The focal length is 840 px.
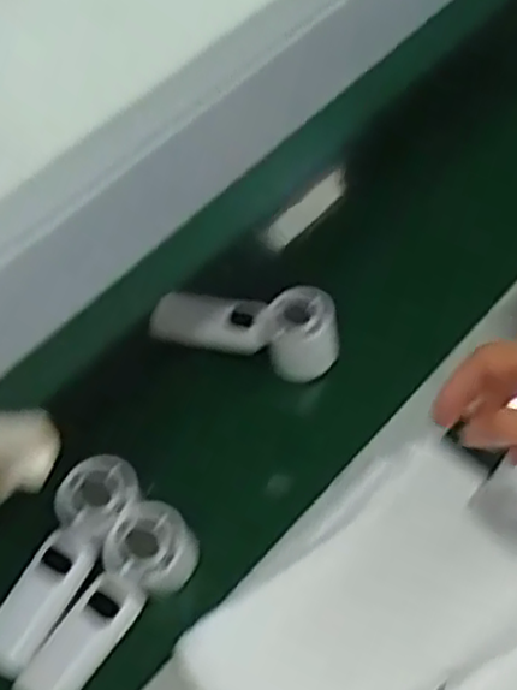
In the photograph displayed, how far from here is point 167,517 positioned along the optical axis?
594 millimetres

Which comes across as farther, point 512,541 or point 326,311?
point 326,311

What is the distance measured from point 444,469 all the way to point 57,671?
328 millimetres

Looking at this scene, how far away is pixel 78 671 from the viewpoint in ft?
1.844

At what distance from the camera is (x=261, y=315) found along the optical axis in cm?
71.0

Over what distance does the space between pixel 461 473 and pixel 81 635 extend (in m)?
0.315

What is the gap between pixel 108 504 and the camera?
1.982 ft

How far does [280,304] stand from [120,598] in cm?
26.5

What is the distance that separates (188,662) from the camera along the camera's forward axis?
0.572 meters

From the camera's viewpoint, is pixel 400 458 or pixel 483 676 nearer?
pixel 483 676

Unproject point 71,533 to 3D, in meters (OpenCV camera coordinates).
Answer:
(-0.135, 0.137, 0.604)

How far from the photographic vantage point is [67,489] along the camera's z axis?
60.9 cm

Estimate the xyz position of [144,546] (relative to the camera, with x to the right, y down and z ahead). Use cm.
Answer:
(-8.0, 14.2, 58.5)

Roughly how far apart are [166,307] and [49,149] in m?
0.165

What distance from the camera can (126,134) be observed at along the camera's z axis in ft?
0.739

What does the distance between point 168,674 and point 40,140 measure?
1.291ft

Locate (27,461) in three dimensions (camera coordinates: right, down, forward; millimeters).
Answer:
(-68, 34, 245)

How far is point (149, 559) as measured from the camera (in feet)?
1.906

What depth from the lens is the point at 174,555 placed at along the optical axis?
59.1 cm

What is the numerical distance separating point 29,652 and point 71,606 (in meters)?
0.042
